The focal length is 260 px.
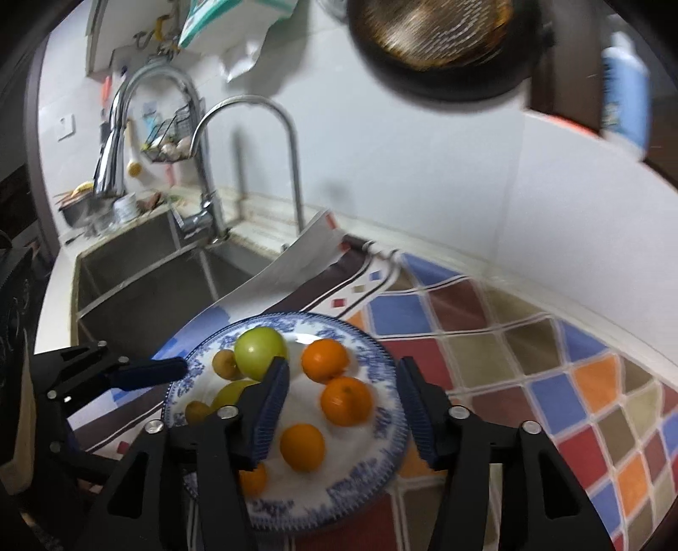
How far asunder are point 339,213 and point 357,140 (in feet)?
0.40

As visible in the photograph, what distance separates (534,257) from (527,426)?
0.25 meters

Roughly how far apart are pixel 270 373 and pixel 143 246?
0.74m

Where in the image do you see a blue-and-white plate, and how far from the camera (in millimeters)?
(381, 428), 183 millimeters

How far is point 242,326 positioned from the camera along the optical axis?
26.9 centimetres

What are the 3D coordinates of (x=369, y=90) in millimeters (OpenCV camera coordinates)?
(33, -251, 255)

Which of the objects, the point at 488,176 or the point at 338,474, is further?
the point at 488,176

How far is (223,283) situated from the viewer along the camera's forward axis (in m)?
0.39

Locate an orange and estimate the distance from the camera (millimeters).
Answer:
[346,401], 179 millimeters

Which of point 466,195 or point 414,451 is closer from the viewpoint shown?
point 414,451

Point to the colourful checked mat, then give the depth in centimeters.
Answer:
(530, 372), 22.1 centimeters

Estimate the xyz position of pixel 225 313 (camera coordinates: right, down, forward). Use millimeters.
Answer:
(-142, 26, 293)

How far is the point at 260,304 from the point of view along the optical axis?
31.1 cm

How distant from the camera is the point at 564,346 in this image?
21.7 cm

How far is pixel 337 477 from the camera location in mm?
154

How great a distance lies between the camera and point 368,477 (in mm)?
150

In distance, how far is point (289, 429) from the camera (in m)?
0.17

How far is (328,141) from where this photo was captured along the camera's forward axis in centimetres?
33.6

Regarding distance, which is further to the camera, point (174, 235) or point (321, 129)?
point (174, 235)

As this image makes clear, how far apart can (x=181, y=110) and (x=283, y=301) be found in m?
0.75
